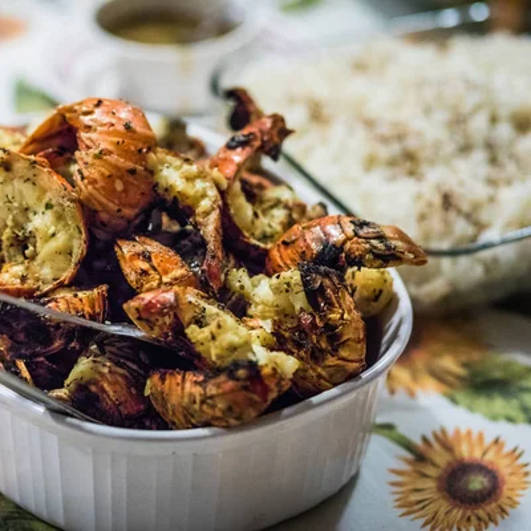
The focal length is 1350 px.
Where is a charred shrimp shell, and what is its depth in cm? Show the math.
Pixel: (344, 246)
Opposite edges: (270, 250), (420, 247)
Apparent size = √((420 − 270)² + (250 − 247)²) = 150 px
Physical size ≈ 6.4 cm
Distance from the camera = focal length × physical size ÷ apparent size = 1350 × 6.4 ÷ 150 = 57.6 cm
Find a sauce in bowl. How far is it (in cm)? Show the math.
Pixel: (166, 27)
Opposite edges: (102, 25), (232, 28)
Apparent size = √((232 − 102)² + (28 − 25)²) = 130 px
Physical size ≈ 9.2 cm
Distance from the camera = focal length × physical size ÷ apparent size = 1350 × 9.2 ÷ 130 = 95.5 cm
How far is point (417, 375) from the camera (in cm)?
70.3
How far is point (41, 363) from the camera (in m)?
0.569
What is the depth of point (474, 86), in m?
0.833
